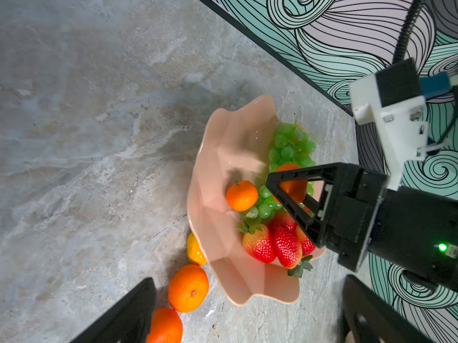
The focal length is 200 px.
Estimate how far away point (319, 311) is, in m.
0.389
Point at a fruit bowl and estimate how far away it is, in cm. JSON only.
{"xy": [232, 156], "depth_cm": 28.3}
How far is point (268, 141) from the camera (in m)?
0.313
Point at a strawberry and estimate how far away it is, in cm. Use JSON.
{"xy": [257, 243], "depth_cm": 25.2}
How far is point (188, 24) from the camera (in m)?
0.285
